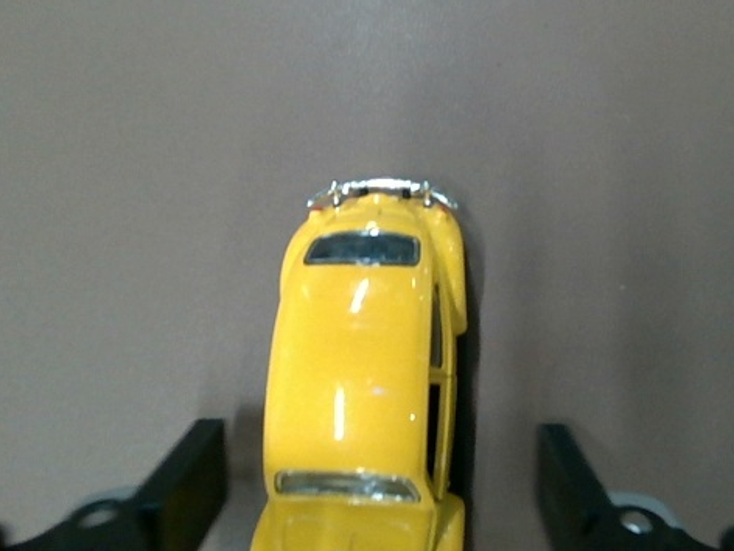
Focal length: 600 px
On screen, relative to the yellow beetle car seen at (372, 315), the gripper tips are lower.
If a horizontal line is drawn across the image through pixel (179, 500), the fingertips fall above it.
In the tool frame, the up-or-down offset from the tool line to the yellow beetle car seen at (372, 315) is 43mm up.
